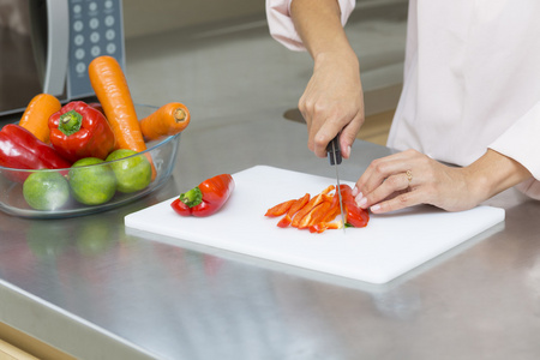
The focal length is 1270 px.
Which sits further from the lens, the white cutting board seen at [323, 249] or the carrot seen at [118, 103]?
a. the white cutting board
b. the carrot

b

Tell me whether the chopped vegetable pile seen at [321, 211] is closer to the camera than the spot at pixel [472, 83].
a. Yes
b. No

a

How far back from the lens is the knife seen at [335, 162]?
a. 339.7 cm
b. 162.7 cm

b

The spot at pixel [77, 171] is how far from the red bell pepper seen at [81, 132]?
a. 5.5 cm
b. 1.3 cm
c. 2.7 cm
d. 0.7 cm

a

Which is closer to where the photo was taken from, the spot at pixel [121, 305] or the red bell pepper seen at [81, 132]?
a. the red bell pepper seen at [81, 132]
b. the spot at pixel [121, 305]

b

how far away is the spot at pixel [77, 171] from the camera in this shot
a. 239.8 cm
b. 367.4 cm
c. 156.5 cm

c

